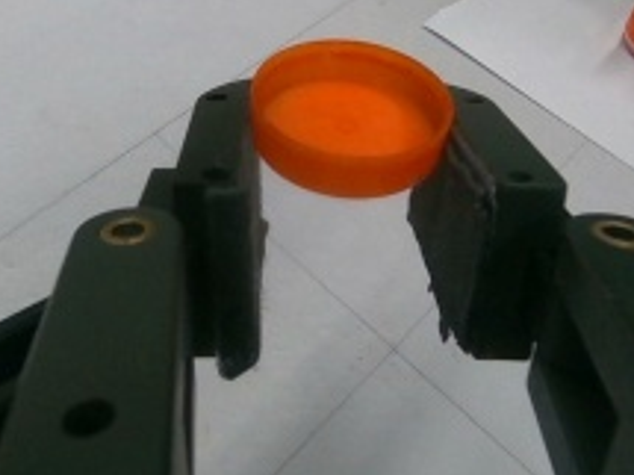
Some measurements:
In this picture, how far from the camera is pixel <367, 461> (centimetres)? 14.6 centimetres.
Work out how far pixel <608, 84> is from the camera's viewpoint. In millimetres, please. 209 millimetres.
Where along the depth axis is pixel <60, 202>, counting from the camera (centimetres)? 17.3 centimetres.
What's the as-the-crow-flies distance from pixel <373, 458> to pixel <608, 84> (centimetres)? 14.4 centimetres.
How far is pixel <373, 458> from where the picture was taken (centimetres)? 14.6 centimetres.
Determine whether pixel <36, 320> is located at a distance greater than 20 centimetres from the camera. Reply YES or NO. NO.
